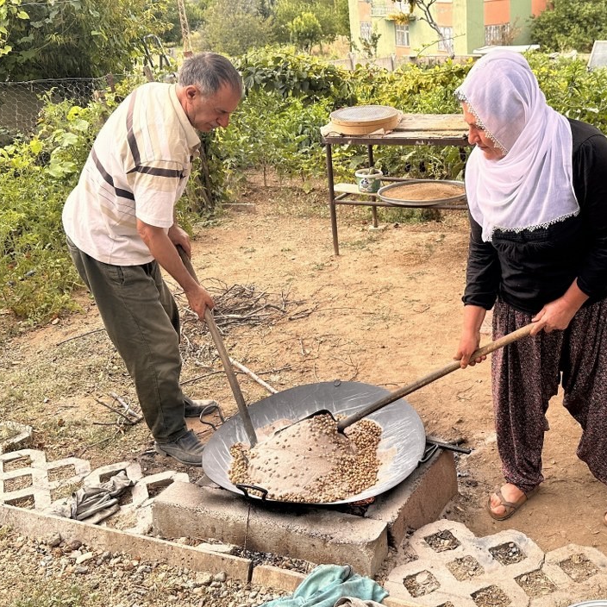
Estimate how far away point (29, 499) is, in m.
3.113
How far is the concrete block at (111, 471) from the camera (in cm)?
324.0
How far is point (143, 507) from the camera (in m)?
3.029
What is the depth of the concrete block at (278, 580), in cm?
241.4
